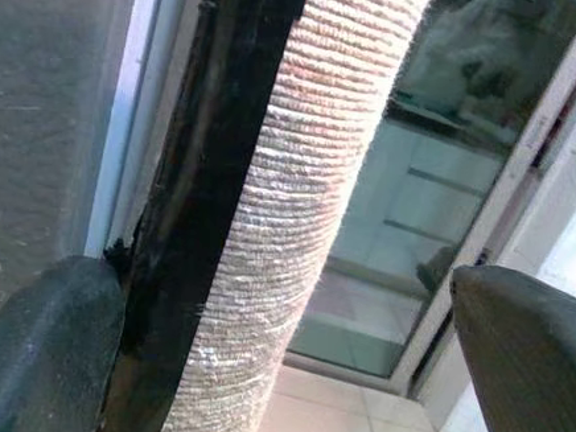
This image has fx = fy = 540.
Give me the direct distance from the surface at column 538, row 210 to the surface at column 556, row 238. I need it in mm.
Roughly 74 millimetres.
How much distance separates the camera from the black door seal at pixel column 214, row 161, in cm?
The depth is 8.3 centimetres.
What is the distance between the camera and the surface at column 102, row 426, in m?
0.102 metres, roughly.
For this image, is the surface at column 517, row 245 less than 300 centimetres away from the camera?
Yep.
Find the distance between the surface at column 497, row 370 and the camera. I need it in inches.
It's about 3.4 inches away.
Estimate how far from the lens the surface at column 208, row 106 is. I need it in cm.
It's about 7.9 centimetres away.
